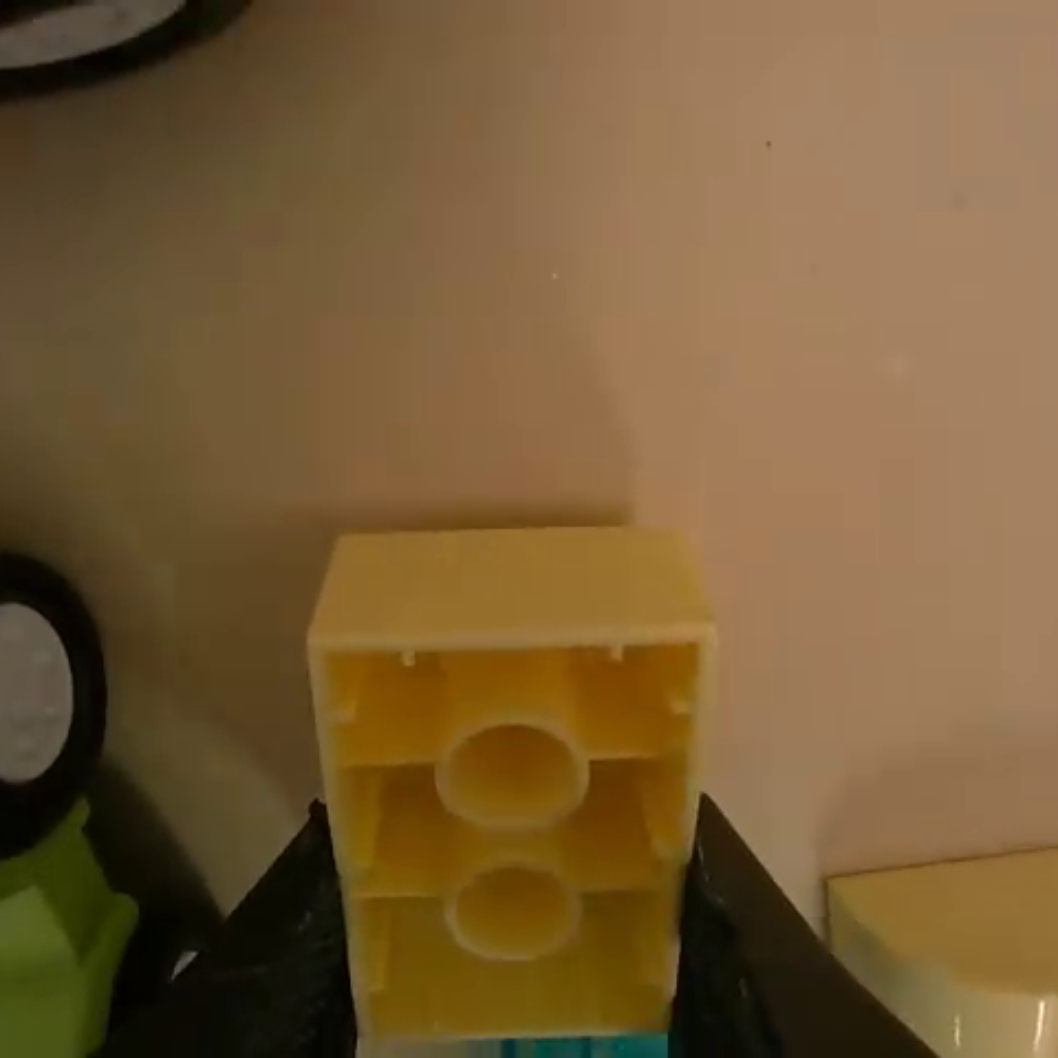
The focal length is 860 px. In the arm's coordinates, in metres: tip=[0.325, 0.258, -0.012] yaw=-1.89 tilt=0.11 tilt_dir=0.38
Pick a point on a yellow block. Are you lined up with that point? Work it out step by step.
Yellow block: pixel (512, 583)
Spot straight below the gripper: (479, 849)
Offset right in the image ≈ 0.003 m
Offset up in the image ≈ 0.035 m
Image right, in the arm's axes = (cos(yaw), sin(yaw)) = (cos(-1.89), sin(-1.89)) = (-0.314, -0.949)
Image up, in the arm's axes = (-sin(yaw), cos(yaw)) = (0.949, -0.314)
Move = offset right × image right + offset up × image up = 0.003 × (-0.314, -0.949) + 0.035 × (0.949, -0.314) = (0.032, -0.014) m
New position = tip + move = (0.325, 0.258) + (0.032, -0.014) = (0.357, 0.244) m
Length of the move = √(0.032² + (-0.014)²) = 0.035 m
Lined up (within 0.02 m)? 0.035 ≥ 0.02, so no
